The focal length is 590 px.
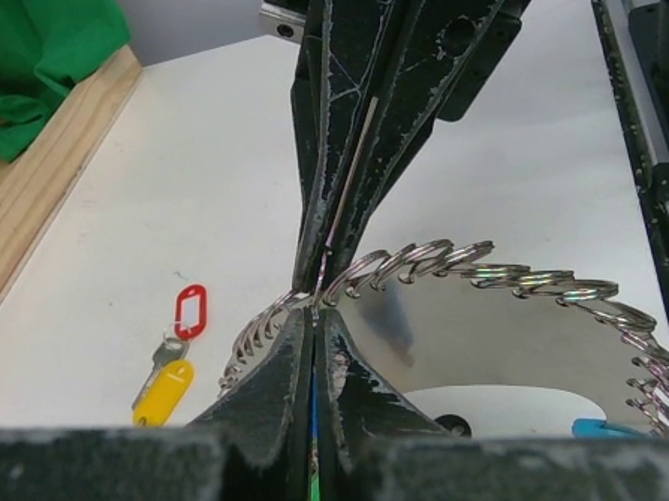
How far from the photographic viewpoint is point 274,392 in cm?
9.1

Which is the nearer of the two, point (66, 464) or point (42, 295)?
point (66, 464)

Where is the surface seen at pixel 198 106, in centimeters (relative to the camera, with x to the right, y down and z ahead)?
(-14.3, -15.1, 61.1)

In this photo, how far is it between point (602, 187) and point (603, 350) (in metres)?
0.229

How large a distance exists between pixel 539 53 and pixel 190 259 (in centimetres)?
32.2

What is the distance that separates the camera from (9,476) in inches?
1.25

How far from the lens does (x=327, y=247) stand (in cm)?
16.3

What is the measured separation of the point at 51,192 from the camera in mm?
556

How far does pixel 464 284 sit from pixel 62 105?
575mm

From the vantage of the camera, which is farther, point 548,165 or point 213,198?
point 213,198

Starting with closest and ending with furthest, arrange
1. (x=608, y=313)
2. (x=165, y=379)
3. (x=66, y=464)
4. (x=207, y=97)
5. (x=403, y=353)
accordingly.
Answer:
(x=66, y=464) → (x=608, y=313) → (x=403, y=353) → (x=165, y=379) → (x=207, y=97)

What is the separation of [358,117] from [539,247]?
0.223m

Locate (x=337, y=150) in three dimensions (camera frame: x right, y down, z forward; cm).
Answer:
(0.1, -2.6, 15.3)

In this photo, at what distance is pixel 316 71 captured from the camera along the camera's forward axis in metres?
0.178

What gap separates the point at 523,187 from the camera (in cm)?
37.6

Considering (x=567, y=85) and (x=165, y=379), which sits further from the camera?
(x=567, y=85)

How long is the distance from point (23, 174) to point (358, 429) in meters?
0.541

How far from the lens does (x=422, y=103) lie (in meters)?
0.148

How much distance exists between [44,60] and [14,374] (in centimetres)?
37.7

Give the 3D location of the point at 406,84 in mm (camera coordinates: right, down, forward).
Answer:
(18, -41, 145)

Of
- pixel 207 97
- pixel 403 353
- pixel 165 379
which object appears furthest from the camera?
pixel 207 97

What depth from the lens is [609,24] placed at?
0.464 m

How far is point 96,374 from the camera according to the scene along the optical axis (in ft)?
1.282
